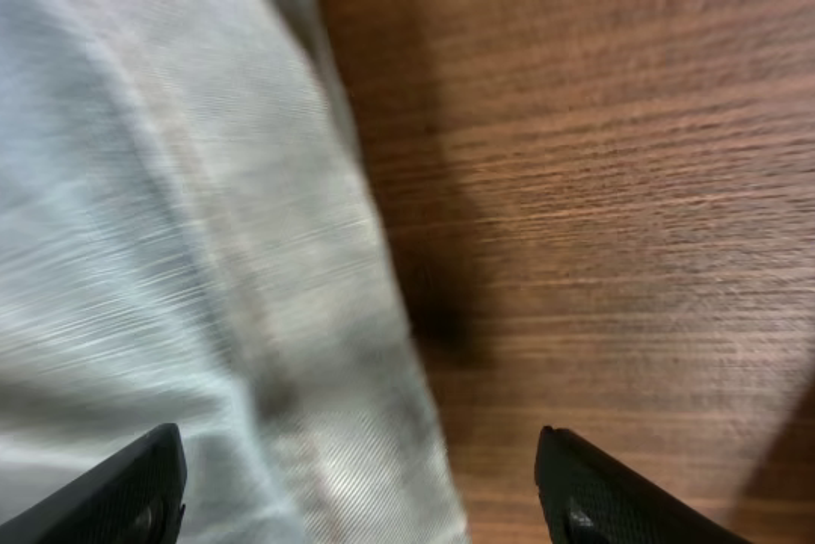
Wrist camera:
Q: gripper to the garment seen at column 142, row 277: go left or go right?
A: The garment seen at column 142, row 277? left.
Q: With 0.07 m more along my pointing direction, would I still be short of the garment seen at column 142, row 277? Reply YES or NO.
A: NO
